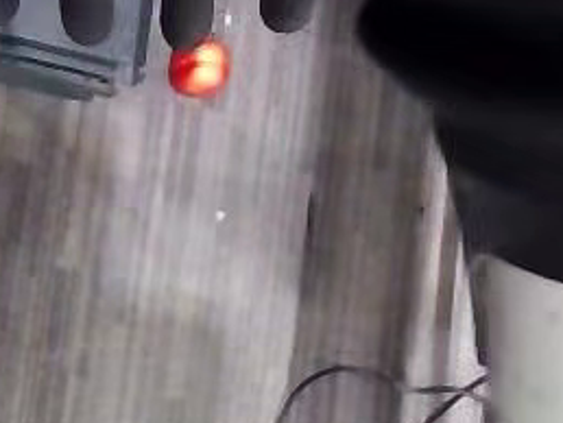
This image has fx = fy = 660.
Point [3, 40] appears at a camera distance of 41 centimetres.
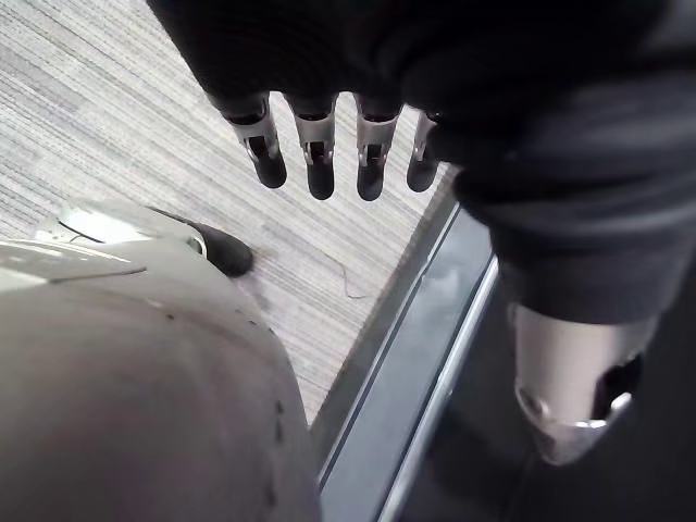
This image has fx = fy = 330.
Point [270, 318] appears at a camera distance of 59 centimetres.
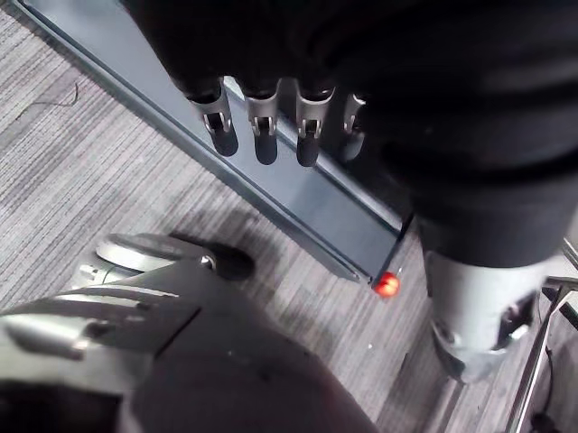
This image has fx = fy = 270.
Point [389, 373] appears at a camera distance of 70 centimetres.
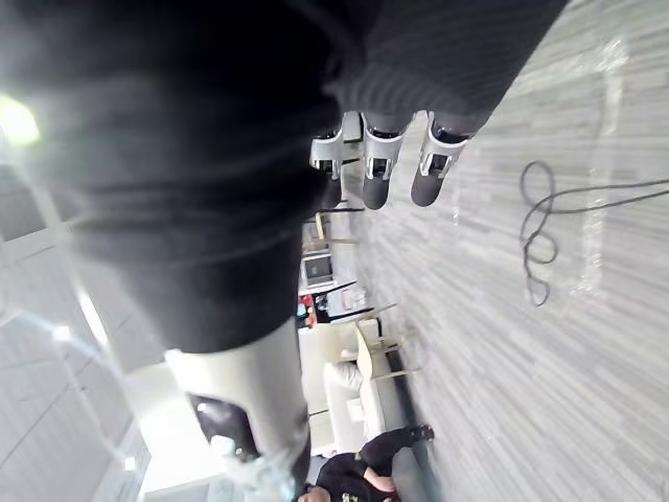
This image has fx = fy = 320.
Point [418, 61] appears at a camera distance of 8 centimetres.
